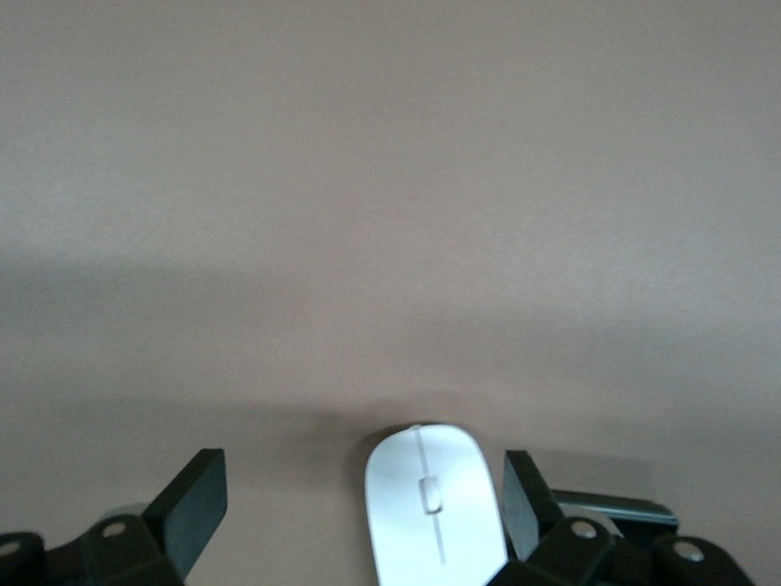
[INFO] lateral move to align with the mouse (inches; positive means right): 1.1
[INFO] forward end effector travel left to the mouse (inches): 1.5
